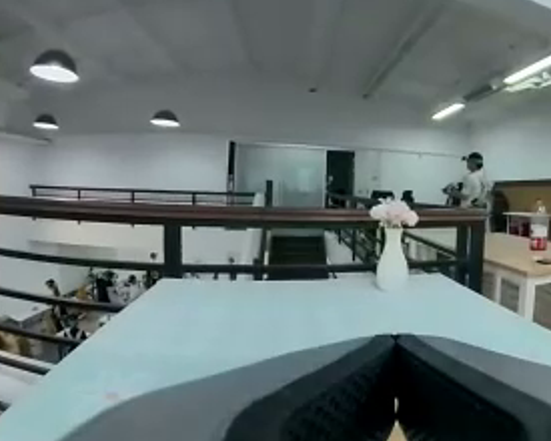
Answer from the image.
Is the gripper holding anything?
No, the gripper doesn't appear to be holding anything.
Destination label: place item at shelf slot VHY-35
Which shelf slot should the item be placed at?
The item should go at shelf slot VHY-35.
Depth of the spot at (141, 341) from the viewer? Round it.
0.6 m
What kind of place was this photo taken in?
An indoor upper level overlooking a lower floor
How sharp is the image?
Somewhat soft and low in detail
